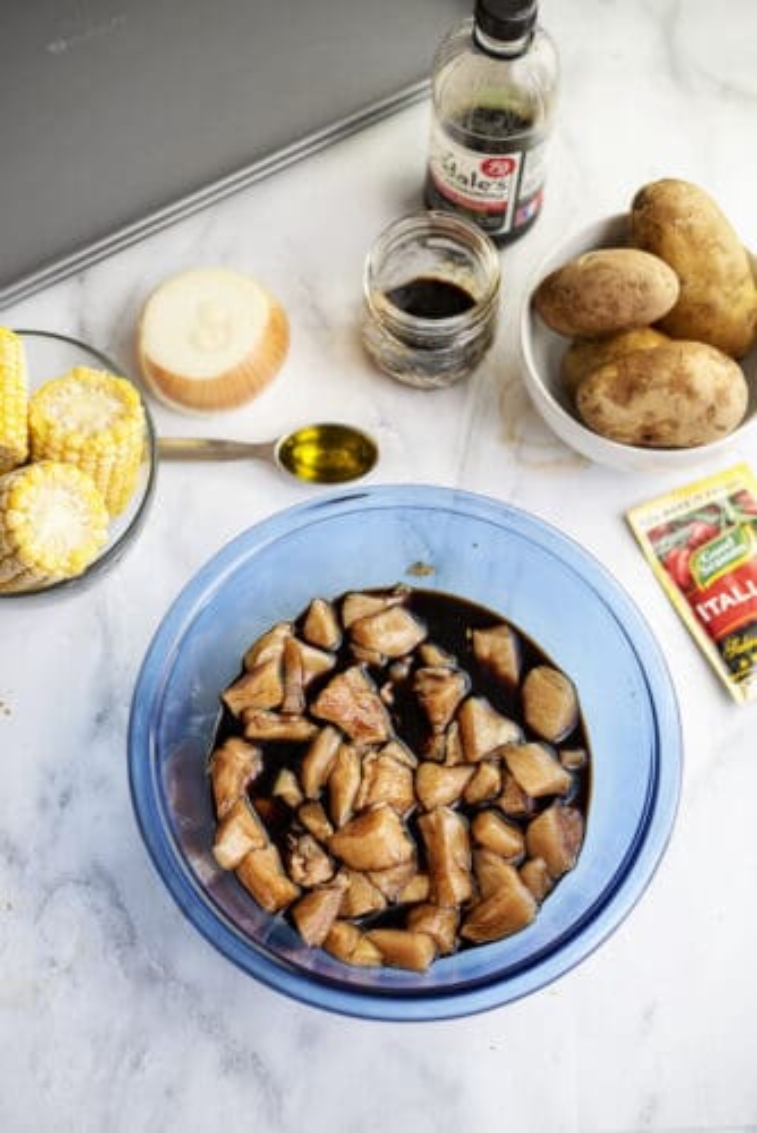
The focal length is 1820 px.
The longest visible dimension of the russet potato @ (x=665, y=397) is 8 centimetres.
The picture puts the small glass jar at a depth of 96 centimetres.
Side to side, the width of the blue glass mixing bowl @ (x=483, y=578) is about 26 centimetres.
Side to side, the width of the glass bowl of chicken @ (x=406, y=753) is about 26 centimetres.
